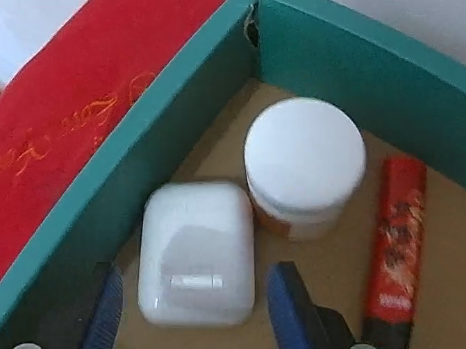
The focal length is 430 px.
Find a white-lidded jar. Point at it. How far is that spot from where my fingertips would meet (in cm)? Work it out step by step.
Where the fingertips would meet: pixel (193, 281), depth ≈ 12.9 cm
White-lidded jar: pixel (305, 152), depth ≈ 13.7 cm
Forward = object depth − fingertip depth = 13.7 − 12.9 = 0.8 cm
Right of the fingertips ≈ 3.7 cm
Down from the fingertips ≈ -4.0 cm
Straight-line distance = √(forward² + right² + down²) = √(0.8² + 3.7² + (-4.0)²) = 5.5 cm
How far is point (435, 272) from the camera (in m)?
0.149
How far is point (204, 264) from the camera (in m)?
0.153
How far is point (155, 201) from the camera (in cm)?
16.7
